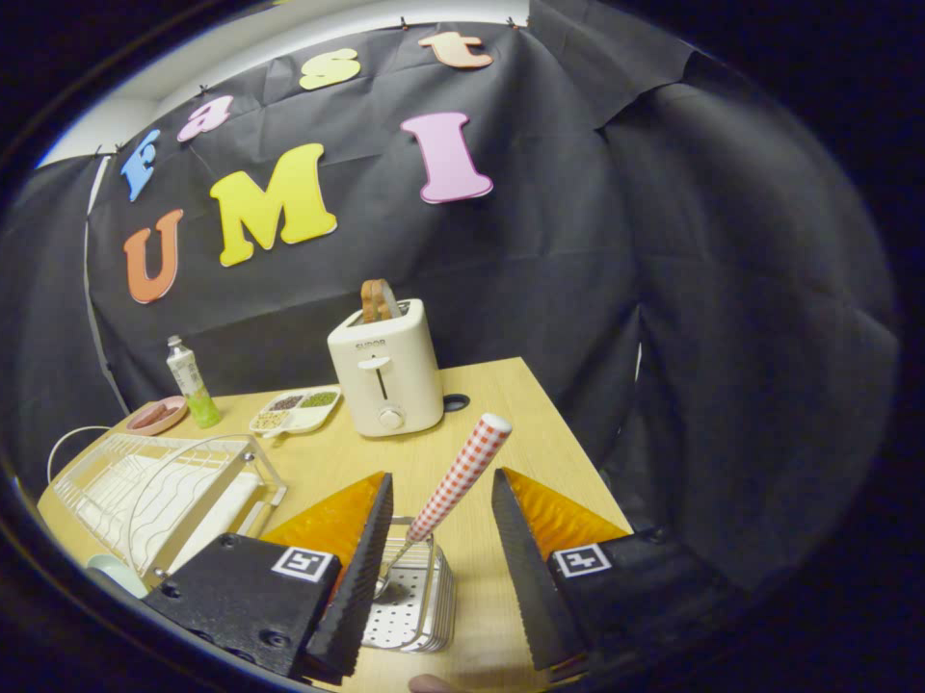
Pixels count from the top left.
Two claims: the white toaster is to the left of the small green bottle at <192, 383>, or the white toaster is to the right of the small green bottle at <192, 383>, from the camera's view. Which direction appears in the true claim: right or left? right
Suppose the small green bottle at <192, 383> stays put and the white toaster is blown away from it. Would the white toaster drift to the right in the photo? yes
